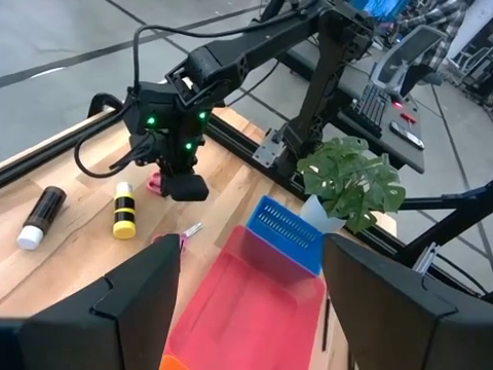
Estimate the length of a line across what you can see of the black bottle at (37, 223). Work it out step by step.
Actual size ≈ 10.0 cm
Edge pixels: (23, 249), (58, 188)
Apparent size = √((58 − 23)² + (249 − 188)²) = 70 px
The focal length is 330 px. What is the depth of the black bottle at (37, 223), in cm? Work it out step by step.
Depth = focal length × actual size / apparent size = 330 × 10.0 / 70 = 47.1 cm
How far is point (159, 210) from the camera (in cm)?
60.9
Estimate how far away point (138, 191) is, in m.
0.618
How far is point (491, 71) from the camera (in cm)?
515.9
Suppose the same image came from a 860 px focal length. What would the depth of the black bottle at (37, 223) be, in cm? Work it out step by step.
Depth = focal length × actual size / apparent size = 860 × 10.0 / 70 = 122.9 cm
